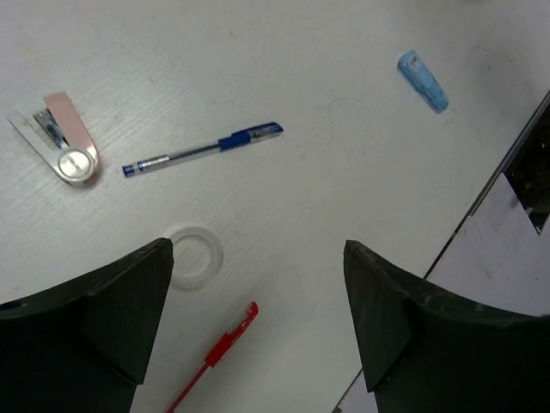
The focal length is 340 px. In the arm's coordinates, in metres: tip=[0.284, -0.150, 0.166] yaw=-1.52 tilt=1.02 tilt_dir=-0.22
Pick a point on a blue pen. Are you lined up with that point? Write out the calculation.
Blue pen: at (256, 133)
Going straight down, the gripper lands at: (189, 242)
Error right in the image ≈ 0.057 m
Error up in the image ≈ 0.100 m
Image right, in the arm's axes = (cos(yaw), sin(yaw)) = (cos(-1.52), sin(-1.52)) = (0.051, -0.999)
Image up, in the arm's axes = (-sin(yaw), cos(yaw)) = (0.999, 0.051)
Move = error right × image right + error up × image up = 0.057 × (0.051, -0.999) + 0.100 × (0.999, 0.051) = (0.103, -0.052) m
Goal = tip + move = (0.284, -0.150) + (0.103, -0.052) = (0.387, -0.202) m
Distance to move = √(0.103² + (-0.052)²) = 0.115 m
Lined up (within 0.02 m)? 0.115 ≥ 0.02, so no
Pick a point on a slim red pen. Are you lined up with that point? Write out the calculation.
Slim red pen: at (249, 314)
Going straight down, the gripper lands at: (189, 242)
Error right in the image ≈ 0.055 m
Error up in the image ≈ -0.065 m
Image right, in the arm's axes = (cos(yaw), sin(yaw)) = (cos(-1.52), sin(-1.52)) = (0.051, -0.999)
Image up, in the arm's axes = (-sin(yaw), cos(yaw)) = (0.999, 0.051)
Move = error right × image right + error up × image up = 0.055 × (0.051, -0.999) + (-0.065) × (0.999, 0.051) = (-0.062, -0.058) m
Goal = tip + move = (0.284, -0.150) + (-0.062, -0.058) = (0.222, -0.208) m
Distance to move = √((-0.062)² + (-0.058)²) = 0.085 m
Lined up (within 0.02 m)? 0.085 ≥ 0.02, so no
